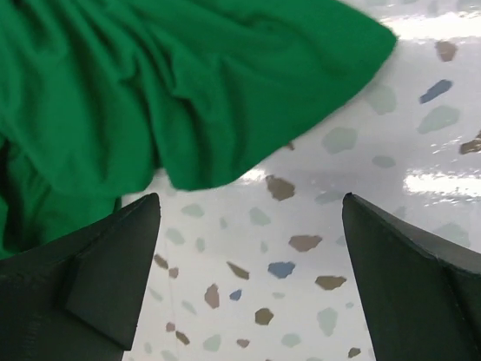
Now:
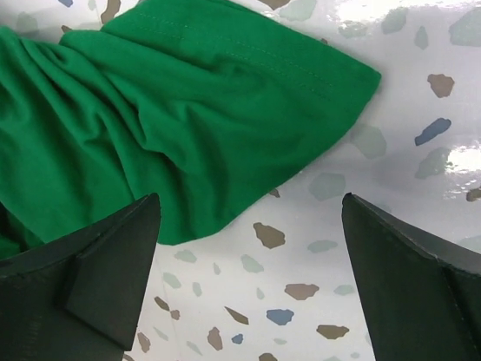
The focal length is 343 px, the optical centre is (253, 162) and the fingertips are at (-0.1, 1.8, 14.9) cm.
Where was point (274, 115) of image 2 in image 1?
[298, 71]
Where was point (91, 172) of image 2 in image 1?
[114, 116]
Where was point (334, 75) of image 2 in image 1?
[358, 35]
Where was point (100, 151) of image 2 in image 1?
[130, 93]
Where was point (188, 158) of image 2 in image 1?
[213, 107]
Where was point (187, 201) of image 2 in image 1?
[206, 150]
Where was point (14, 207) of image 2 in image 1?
[30, 145]
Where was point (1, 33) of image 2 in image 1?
out of view
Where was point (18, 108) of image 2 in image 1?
[55, 43]
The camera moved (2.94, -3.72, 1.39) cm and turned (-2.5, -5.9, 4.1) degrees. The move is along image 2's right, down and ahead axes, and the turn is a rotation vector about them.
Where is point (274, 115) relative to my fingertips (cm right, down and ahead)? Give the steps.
In image 1: (298, 71)
Lens distortion: small
Without the rotation = (298, 71) rotated by (2.5, 5.9, -4.1) degrees = (328, 49)
Disparity in y = 49 - 115 = -66 px
Pixels from centre = 49 - 162 = -113 px
Depth = (focal length × move down - pixels from centre × move ahead) / disparity = (343 × (-3.72) - (-113) × 1.39) / (-66) = (-1275.96 - (-157.07)) / (-66) = -1118.89 / (-66) = 17.0 cm
Right of the camera = (x - centre x) × depth / focal length = (274 - 253) × 17.0 / 343 = 1.0 cm
Down from the camera = (y - centre y) × depth / focal length = (115 - 162) × 17.0 / 343 = -2.3 cm
Offset = (right, down, depth) - fingertips = (1.0, -2.3, 17.0) - (-0.1, 1.8, 14.9) = (1.1, -4.1, 2.1) cm
Is that point where the fingertips would close? no
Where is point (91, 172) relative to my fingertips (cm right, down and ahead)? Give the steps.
In image 1: (114, 116)
Lens distortion: small
Without the rotation = (114, 116) rotated by (2.5, 5.9, -4.1) degrees = (150, 111)
Disparity in y = 111 - 172 = -61 px
Pixels from centre = 111 - 162 = -51 px
Depth = (focal length × move down - pixels from centre × move ahead) / disparity = (343 × (-3.72) - (-51) × 1.39) / (-61) = (-1275.96 - (-70.89)) / (-61) = -1205.07 / (-61) = 19.8 cm
Right of the camera = (x - centre x) × depth / focal length = (91 - 253) × 19.8 / 343 = -9.4 cm
Down from the camera = (y - centre y) × depth / focal length = (172 - 162) × 19.8 / 343 = 0.6 cm
Offset = (right, down, depth) - fingertips = (-9.4, 0.6, 19.8) - (-0.1, 1.8, 14.9) = (-9.3, -1.2, 4.9) cm
Is that point where the fingertips would close? no
